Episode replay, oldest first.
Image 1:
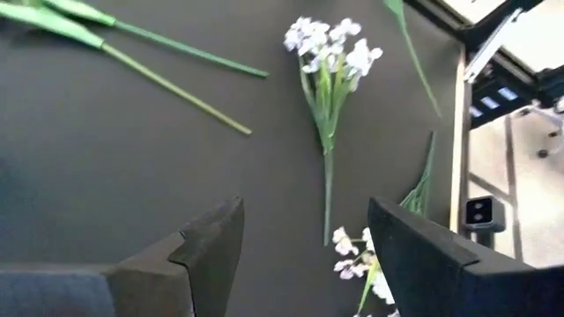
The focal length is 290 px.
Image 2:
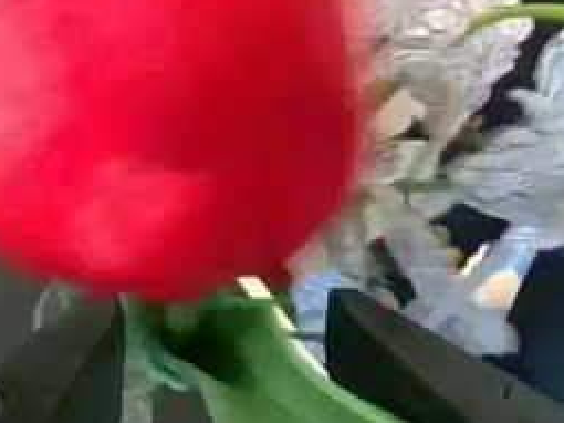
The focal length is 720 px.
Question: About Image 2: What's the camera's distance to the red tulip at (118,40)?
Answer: About 6.9 cm.

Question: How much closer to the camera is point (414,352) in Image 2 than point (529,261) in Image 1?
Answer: 174.7 cm.

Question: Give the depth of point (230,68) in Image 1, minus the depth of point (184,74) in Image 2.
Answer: 29.4 cm.

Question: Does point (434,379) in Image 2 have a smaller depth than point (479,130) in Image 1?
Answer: Yep.

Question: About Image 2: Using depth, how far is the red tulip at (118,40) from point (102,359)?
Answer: About 3.7 cm.

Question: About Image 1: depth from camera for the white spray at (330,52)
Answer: About 40.3 cm.

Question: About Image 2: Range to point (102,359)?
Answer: About 8.2 cm.

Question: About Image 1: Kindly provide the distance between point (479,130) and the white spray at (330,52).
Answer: About 222.4 cm.

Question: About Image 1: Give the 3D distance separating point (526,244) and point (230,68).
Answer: About 236.0 cm.

